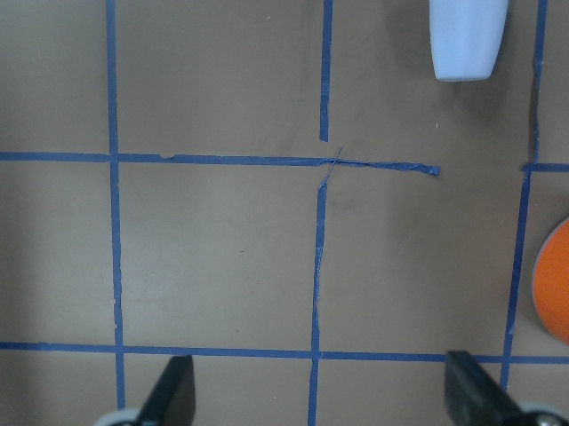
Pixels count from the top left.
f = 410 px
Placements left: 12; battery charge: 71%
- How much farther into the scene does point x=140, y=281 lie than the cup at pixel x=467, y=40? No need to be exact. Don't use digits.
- ninety-six millimetres
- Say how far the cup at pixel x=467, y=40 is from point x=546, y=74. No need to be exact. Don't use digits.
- one hundred thirty millimetres
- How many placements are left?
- There are 12 placements left.
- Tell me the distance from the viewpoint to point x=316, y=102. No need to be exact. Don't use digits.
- four hundred sixty-eight millimetres
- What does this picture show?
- It shows a grey-brown surface marked with a grid of blue tape, with a pale blue object at the top, a round orange object at the right and dark gripper fingers at the bottom.
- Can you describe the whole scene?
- The camera looks down on a flat grey-brown surface divided into rectangles by blue tape, some of which is broken or peeling. A pale blue tapered object sits near the top and a rounded orange object is cut off by the right edge. Two dark gripper fingers reach in from the bottom corners.
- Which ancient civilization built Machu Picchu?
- The Inca
